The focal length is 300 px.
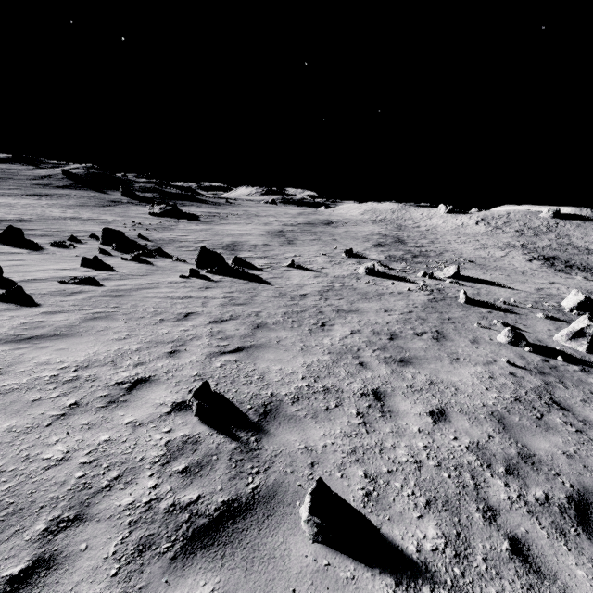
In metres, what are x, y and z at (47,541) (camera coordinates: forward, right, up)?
(2.31, -1.94, -1.91)

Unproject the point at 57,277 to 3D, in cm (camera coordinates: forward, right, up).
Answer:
(1189, -957, 76)

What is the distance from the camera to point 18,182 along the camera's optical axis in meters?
73.2

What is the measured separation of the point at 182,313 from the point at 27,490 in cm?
625

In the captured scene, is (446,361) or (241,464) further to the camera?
(446,361)

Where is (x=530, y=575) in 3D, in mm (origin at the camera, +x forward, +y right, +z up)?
(2621, 2068, -2470)

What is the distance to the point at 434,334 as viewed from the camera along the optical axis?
987cm

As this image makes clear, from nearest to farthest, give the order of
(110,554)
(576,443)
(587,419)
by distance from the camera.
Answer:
(110,554) < (576,443) < (587,419)

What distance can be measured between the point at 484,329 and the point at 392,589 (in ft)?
36.6

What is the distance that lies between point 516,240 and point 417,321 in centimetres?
5246

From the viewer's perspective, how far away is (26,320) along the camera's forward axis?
693 centimetres

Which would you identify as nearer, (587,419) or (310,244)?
(587,419)

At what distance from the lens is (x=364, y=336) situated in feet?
28.5

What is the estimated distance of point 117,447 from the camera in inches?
132

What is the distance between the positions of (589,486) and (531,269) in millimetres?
34672

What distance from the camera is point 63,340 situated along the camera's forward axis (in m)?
6.06

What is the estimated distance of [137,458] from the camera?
10.7ft

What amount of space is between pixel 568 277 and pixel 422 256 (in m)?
13.2

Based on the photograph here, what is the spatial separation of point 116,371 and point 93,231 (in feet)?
95.1

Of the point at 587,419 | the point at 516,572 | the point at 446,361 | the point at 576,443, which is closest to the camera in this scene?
the point at 516,572

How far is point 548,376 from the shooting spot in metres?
7.84

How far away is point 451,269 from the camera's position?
21.9 meters

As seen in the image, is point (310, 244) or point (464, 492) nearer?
point (464, 492)
